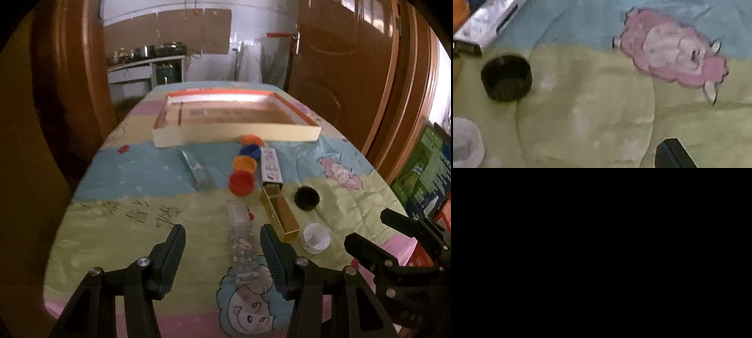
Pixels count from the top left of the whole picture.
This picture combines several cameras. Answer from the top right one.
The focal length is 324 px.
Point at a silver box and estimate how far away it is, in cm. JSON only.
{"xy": [493, 14], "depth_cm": 23.2}
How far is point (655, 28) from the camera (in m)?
0.228
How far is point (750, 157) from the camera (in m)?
0.145
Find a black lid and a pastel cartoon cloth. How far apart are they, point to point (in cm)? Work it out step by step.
Black lid: at (506, 77), depth ≈ 19.0 cm
Pastel cartoon cloth: at (665, 116), depth ≈ 17.1 cm
Offset across the image ≈ 9.3 cm
Depth offset = 19.0 - 17.1 = 1.9 cm
Total distance = √(offset across the image² + depth offset²) = √(9.3² + 1.9²) = 9.5 cm
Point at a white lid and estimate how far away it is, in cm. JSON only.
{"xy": [457, 145], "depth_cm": 15.6}
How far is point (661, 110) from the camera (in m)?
0.174
